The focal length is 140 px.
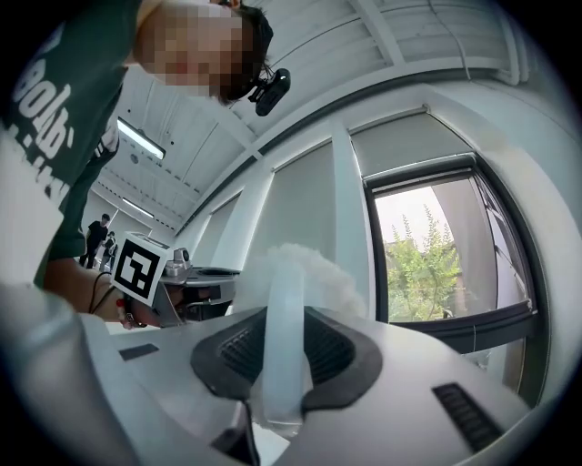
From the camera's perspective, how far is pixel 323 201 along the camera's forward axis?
785 mm

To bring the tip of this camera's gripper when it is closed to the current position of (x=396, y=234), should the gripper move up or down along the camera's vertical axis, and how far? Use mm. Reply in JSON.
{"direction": "up", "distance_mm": 59}

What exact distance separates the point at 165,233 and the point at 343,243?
243.05 inches

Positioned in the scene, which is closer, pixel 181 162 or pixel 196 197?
pixel 181 162

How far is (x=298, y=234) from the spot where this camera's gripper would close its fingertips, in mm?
684

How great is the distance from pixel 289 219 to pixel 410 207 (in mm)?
719

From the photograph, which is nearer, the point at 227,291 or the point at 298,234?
the point at 227,291

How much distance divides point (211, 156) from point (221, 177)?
1.196 feet

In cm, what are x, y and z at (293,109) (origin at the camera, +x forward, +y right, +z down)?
(110.8, 3.2, -127.8)

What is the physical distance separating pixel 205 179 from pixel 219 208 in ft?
1.94

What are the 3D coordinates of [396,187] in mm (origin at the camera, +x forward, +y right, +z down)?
(640, 603, -269)

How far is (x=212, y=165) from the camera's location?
71.58 inches

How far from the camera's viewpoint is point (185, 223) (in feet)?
10.95

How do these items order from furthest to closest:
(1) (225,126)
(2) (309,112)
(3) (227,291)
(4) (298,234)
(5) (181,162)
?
(5) (181,162), (1) (225,126), (2) (309,112), (4) (298,234), (3) (227,291)

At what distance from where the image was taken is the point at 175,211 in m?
3.19

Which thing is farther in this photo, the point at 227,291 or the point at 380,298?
the point at 380,298

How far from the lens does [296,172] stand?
114.9 centimetres

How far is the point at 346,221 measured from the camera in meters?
0.41

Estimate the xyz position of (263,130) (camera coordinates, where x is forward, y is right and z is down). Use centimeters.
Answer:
(134.9, -31.1, -121.4)

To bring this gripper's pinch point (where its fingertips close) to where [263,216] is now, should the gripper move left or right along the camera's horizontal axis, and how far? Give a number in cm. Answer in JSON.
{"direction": "left", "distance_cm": 22.0}

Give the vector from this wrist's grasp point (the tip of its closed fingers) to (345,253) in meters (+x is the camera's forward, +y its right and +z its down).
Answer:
(0.251, 0.157, -0.004)

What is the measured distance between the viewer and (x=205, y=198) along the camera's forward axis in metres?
2.27

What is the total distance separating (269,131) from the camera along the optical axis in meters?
1.19

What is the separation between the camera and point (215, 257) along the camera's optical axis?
1.01 m

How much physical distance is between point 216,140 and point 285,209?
1.49 meters

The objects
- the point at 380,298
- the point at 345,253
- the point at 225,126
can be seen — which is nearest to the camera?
the point at 345,253

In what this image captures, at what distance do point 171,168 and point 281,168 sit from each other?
2.17 m
